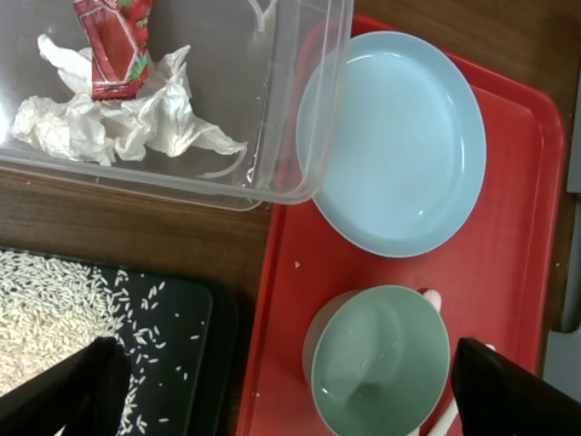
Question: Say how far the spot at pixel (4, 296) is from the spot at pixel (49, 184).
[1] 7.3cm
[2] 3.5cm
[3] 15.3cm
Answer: 1

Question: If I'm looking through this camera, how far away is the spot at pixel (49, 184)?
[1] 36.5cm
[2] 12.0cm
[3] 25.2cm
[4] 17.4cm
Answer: 3

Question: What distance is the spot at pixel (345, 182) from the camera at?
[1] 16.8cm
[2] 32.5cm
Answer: 2

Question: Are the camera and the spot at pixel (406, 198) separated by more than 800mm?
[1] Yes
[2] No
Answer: 2

